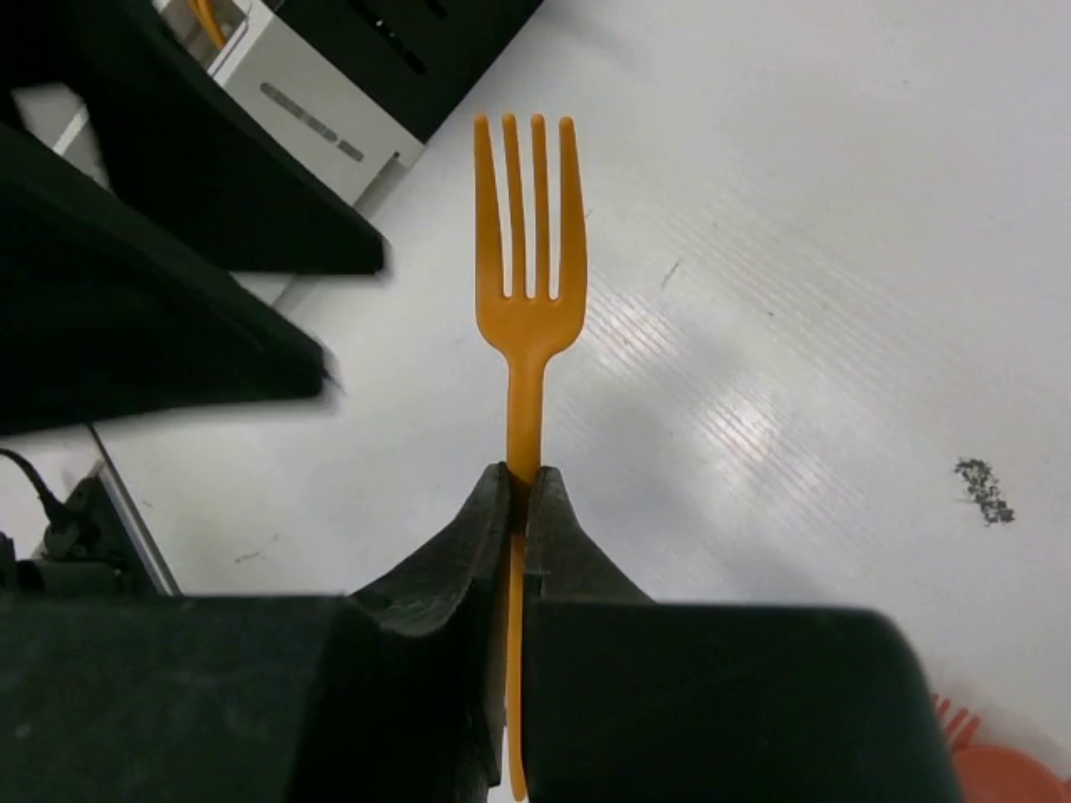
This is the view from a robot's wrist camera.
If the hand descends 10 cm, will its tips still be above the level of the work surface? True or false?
true
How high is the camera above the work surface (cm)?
32.4
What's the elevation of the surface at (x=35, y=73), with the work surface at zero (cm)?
24.9
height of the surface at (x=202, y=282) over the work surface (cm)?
24.7
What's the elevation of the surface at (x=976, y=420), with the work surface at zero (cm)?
0.0
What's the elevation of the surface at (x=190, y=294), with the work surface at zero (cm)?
24.9
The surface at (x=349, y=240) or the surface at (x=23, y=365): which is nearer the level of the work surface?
surface at (x=349, y=240)
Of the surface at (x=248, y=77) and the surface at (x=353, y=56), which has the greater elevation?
surface at (x=248, y=77)
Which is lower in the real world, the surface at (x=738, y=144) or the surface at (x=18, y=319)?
surface at (x=738, y=144)
